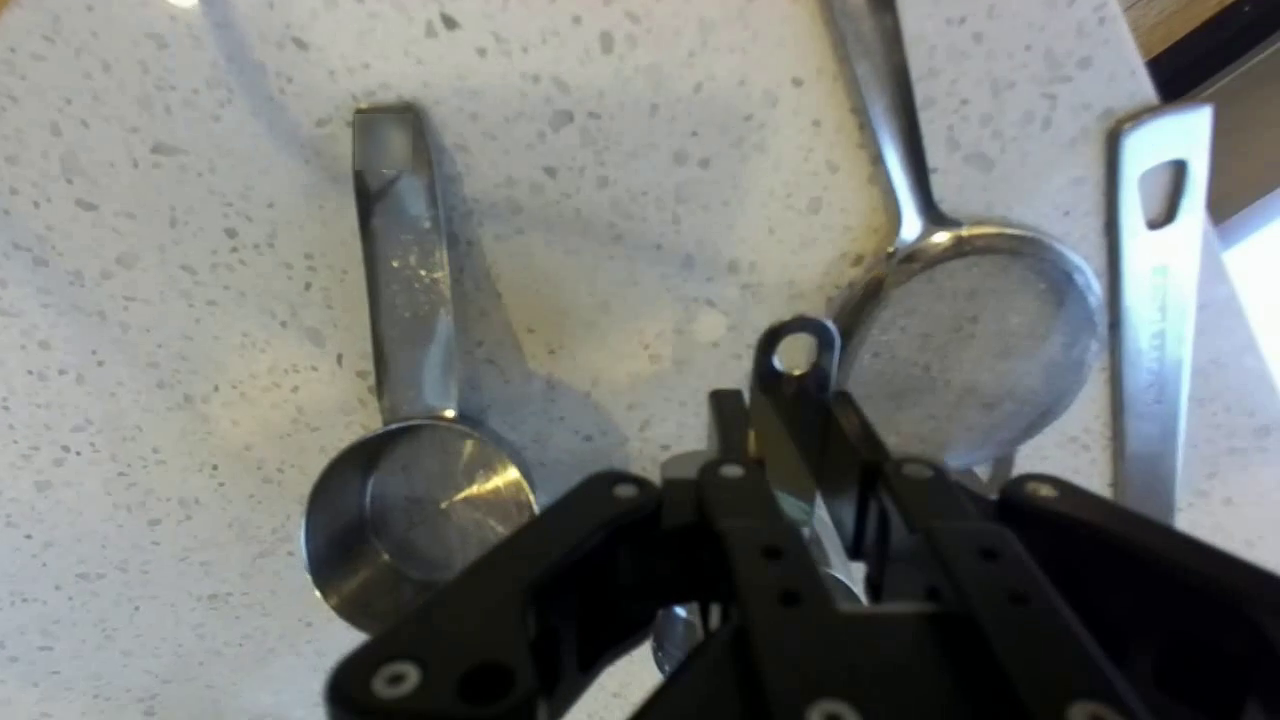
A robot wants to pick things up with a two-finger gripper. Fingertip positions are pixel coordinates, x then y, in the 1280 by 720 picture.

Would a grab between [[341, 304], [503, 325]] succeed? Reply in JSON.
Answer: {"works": true}

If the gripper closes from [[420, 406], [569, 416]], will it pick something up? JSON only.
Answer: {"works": false, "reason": "finger_hits_object"}

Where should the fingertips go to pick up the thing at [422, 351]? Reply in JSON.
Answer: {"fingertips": [[281, 467], [549, 421]]}

